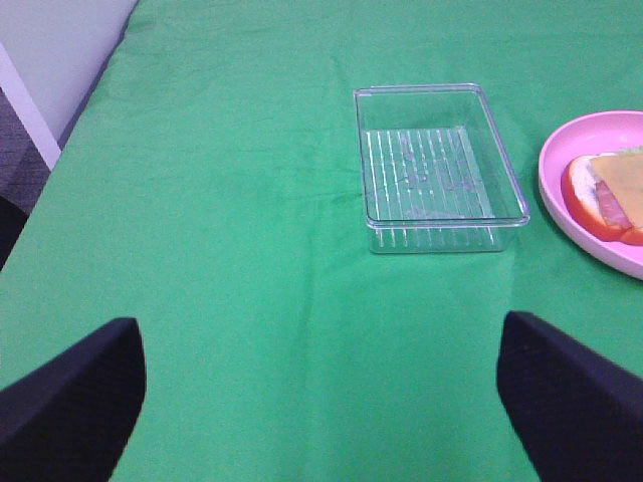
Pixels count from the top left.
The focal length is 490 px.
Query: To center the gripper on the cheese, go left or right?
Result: Right.
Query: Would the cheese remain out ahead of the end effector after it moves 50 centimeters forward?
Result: No.
